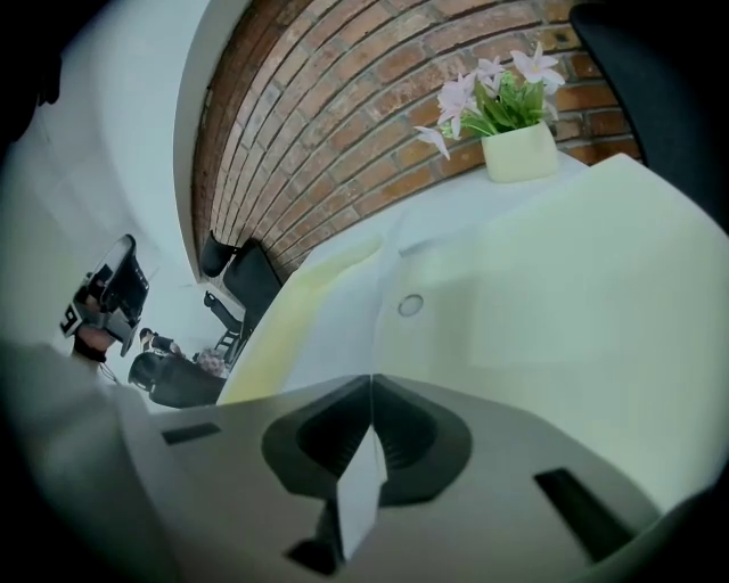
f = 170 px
Tell me the distance from the camera to point <499, 315>.
Approx. 11.6 cm.

Please determine whether point <234, 320> is closer to the camera than point <508, 179>. Yes or no?
No.

I'd like the distance from the camera to point <312, 238>.
Approx. 65.3 cm.

Farther one, point <482, 294> or point <358, 161>?
Point <358, 161>.

what depth is point <437, 310> at
Approx. 15.5 cm.

how far is point <358, 161> from point <234, 320> in real life
Approx. 252.3 cm.

